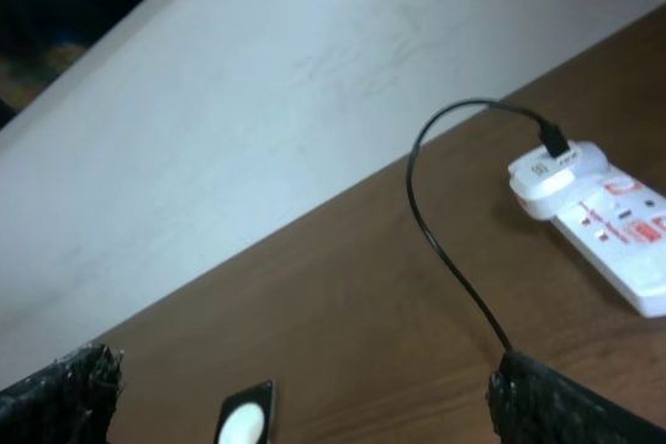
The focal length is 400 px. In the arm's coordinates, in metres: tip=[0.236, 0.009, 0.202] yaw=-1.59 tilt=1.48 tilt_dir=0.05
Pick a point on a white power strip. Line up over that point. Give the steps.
White power strip: at (637, 234)
Going straight down, the gripper lands: below the image
Offset right in the image: about 0.150 m
Offset up in the image: about 0.175 m
Image right, in the arm's axes = (cos(yaw), sin(yaw)) = (cos(-1.59), sin(-1.59)) = (-0.019, -1.000)
Image up, in the arm's axes = (-sin(yaw), cos(yaw)) = (1.000, -0.019)
Move = offset right * image right + offset up * image up = 0.150 * (-0.019, -1.000) + 0.175 * (1.000, -0.019) = (0.172, -0.153) m
New position = tip + move = (0.236, 0.009) + (0.172, -0.153) = (0.408, -0.144) m
Length of the move = sqrt(0.172^2 + (-0.153)^2) = 0.230 m
Already lined up (within 0.02 m)? 0.230 >= 0.02, so no
